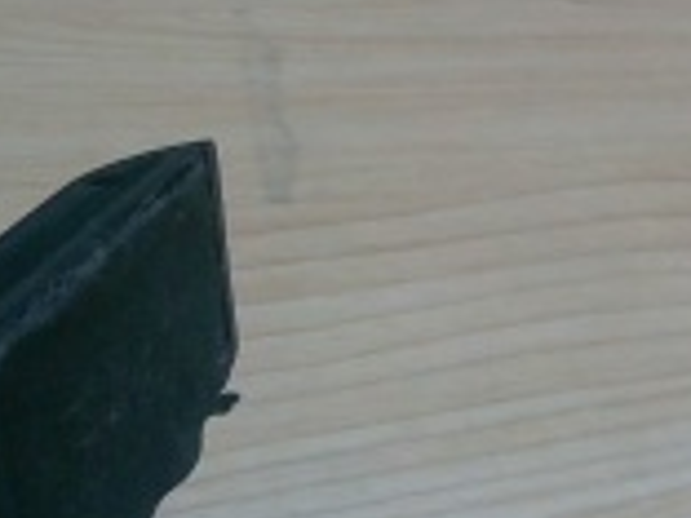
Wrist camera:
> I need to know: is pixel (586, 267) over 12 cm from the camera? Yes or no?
Yes.
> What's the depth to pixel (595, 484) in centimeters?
16.3
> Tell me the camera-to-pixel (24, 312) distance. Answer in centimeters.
6.9
